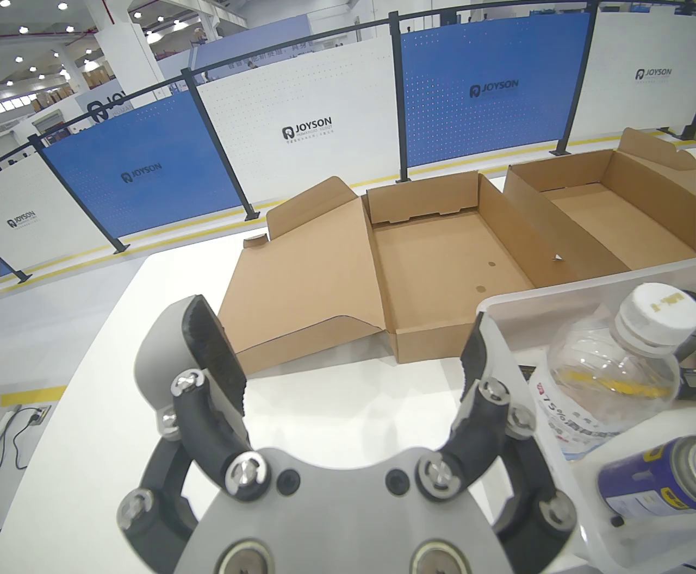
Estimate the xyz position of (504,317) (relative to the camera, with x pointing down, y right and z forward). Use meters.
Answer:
(0.018, 0.151, 0.240)

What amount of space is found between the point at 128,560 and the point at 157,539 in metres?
0.309

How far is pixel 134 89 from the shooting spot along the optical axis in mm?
2314

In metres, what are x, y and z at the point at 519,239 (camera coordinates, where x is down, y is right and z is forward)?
(-0.085, 0.255, 0.369)

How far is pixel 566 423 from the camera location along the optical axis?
0.161m

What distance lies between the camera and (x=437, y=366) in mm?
301

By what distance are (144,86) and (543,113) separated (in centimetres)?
359.9

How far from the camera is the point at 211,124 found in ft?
6.462

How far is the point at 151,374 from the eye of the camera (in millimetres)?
89

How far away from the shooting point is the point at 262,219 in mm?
2382

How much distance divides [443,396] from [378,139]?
2362mm

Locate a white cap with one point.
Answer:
[656,313]

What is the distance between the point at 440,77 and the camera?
1.847 metres

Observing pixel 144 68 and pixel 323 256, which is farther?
pixel 144 68

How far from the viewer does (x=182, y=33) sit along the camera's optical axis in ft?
7.401

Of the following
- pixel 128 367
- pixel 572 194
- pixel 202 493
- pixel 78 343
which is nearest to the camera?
pixel 202 493

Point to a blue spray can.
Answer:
(647, 478)

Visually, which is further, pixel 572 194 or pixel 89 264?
pixel 89 264

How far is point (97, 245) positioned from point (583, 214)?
12.449ft
